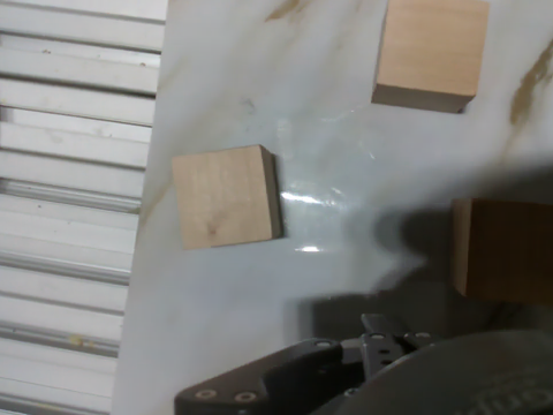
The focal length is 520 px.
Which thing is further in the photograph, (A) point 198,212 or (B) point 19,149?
(B) point 19,149

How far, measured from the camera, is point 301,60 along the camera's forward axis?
31.6 centimetres

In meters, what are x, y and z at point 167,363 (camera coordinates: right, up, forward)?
(-0.067, -0.096, 0.323)

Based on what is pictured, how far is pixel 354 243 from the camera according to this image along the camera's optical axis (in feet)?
1.024

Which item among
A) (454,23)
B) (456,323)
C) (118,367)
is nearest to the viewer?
(454,23)

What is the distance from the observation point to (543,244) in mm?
255

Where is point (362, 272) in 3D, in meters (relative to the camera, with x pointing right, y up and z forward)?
(0.052, -0.039, 0.311)

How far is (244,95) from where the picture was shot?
0.320 meters

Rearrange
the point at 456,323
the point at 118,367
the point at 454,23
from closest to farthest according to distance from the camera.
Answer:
1. the point at 454,23
2. the point at 456,323
3. the point at 118,367

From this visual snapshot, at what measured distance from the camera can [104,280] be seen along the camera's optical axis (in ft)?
1.076

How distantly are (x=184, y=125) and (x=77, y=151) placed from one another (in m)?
0.070

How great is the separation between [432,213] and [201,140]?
0.483ft

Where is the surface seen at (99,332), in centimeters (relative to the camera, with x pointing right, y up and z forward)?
(-11.0, -7.8, 32.8)

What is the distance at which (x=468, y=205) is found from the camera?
26.5 cm

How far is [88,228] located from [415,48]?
8.67 inches

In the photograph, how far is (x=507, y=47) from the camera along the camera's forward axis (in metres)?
0.304

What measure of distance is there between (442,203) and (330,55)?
0.366 ft

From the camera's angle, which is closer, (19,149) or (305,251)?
(305,251)

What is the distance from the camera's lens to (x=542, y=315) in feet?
0.985

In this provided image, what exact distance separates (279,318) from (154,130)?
5.46 inches

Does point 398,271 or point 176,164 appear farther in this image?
point 398,271

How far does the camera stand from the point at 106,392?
32.7 cm

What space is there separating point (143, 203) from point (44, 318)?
0.314 feet
